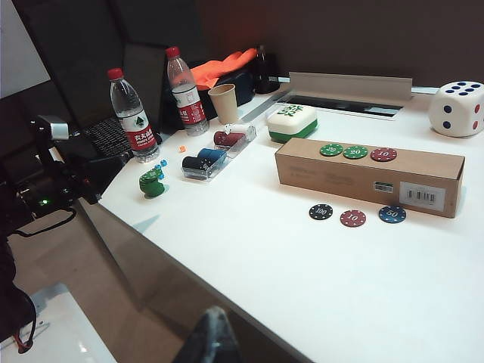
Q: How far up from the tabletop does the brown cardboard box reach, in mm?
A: 66 millimeters.
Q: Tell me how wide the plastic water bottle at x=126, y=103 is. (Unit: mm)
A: 58 millimeters.
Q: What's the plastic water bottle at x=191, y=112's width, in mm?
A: 60 millimeters.
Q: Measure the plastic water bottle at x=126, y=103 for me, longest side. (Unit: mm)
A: 229 millimeters.
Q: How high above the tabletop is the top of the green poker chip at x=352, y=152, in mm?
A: 68 millimeters.
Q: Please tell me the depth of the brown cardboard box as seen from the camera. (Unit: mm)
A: 487 millimeters.
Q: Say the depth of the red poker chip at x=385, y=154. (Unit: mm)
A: 543 millimeters.
